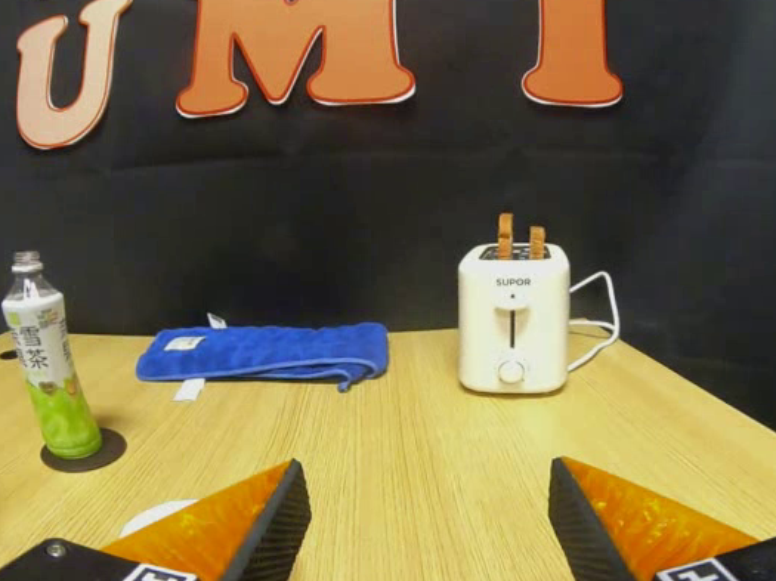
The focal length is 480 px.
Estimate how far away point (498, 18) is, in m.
0.77
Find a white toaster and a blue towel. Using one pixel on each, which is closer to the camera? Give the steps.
White toaster: at (513, 291), depth: about 56.6 cm
Blue towel: at (342, 355), depth: about 70.2 cm
Compare the depths: 56.6 < 70.2
Closer: white toaster
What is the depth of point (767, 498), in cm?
27.9
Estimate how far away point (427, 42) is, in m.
0.78
